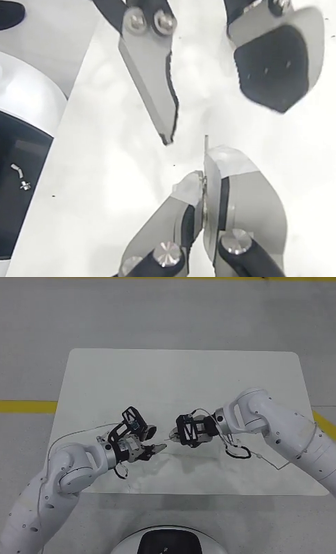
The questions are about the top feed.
farther item, the spot at pixel (320, 231) vs the spot at pixel (327, 35): spot at pixel (327, 35)
the spot at pixel (40, 255) distance from viewpoint (millimetres): 254
camera-nearest of the spot at pixel (8, 107) and the spot at pixel (298, 258): spot at pixel (298, 258)
the spot at pixel (124, 14) z distance from camera (millimetres): 127
distance camera to the spot at pixel (287, 241) (millimetres): 240
